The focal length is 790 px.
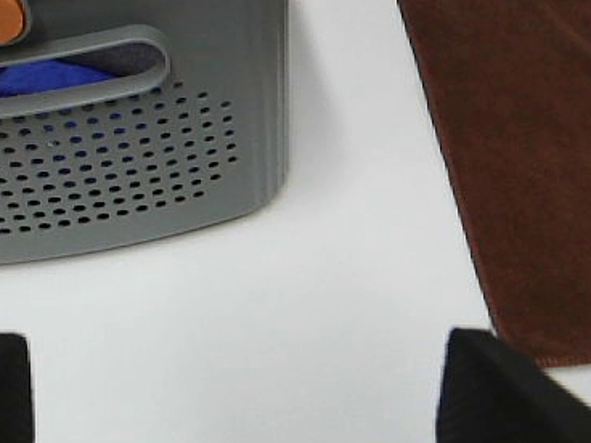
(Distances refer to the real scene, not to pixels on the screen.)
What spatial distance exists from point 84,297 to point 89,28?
16.9cm

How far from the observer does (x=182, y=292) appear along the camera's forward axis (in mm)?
426

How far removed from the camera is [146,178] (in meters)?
0.394

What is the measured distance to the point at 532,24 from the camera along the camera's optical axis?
0.547 m

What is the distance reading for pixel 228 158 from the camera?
1.320 ft

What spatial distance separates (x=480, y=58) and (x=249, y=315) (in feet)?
0.793

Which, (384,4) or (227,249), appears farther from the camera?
(384,4)

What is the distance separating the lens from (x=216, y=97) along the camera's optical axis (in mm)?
366

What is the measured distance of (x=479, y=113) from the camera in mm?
499

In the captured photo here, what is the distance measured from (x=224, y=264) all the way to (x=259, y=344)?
0.053m

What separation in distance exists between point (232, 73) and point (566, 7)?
304mm

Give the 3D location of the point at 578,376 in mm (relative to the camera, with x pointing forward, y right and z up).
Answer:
(394, 133, -73)

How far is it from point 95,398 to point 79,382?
13 millimetres

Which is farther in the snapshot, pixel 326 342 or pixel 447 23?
pixel 447 23

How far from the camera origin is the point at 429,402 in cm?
38.7

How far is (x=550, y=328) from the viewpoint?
1.335 feet

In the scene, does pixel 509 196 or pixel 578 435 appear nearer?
pixel 578 435

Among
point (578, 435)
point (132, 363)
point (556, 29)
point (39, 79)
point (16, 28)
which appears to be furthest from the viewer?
point (556, 29)

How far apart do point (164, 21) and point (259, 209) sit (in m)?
0.160

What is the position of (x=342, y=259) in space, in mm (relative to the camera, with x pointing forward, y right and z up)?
(436, 26, -20)

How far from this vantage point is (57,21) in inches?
11.89

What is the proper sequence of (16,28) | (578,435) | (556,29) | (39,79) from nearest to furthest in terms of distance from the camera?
(578,435)
(16,28)
(39,79)
(556,29)

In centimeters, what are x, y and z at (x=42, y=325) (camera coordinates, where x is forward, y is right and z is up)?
(41.6, -13.4, -5.5)
